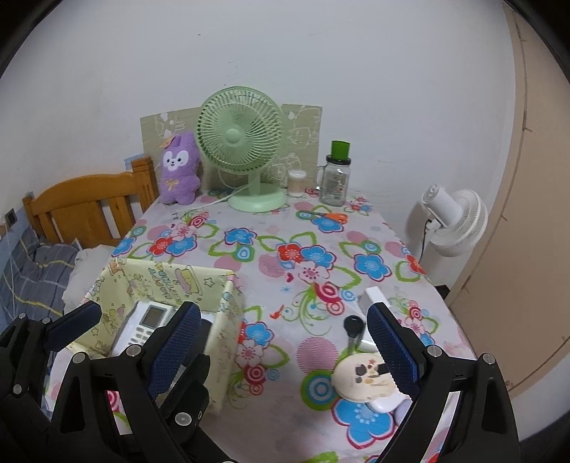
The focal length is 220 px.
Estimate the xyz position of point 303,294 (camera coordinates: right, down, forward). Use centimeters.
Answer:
(3.3, 8.2, 35.1)

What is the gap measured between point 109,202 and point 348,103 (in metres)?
0.916

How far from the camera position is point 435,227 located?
0.674 metres

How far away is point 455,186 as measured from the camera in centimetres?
74.4

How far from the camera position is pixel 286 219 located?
546 millimetres

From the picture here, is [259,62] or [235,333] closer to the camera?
[235,333]

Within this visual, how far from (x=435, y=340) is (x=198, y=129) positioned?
0.638 meters

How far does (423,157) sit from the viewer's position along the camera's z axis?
67.3 cm

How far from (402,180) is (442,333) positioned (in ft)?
2.081

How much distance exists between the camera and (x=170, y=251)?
427 mm

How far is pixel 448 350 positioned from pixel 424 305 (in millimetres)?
100

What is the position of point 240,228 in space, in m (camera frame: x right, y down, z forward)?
(-0.099, -0.037, 0.506)

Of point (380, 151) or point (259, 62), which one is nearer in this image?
point (259, 62)

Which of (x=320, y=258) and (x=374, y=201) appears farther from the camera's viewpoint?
(x=374, y=201)

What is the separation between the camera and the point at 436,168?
0.698m

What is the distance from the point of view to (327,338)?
11.20 inches

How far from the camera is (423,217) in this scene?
832mm

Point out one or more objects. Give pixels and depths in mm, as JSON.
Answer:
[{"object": "small cup", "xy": [297, 182], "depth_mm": 638}, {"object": "purple plush toy", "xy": [179, 167], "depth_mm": 555}, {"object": "green-lidded jar", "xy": [334, 178], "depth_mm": 576}, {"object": "green fan", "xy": [242, 149], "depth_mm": 441}, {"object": "desk", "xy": [320, 227], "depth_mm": 522}, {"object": "round disc", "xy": [363, 381], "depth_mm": 208}]
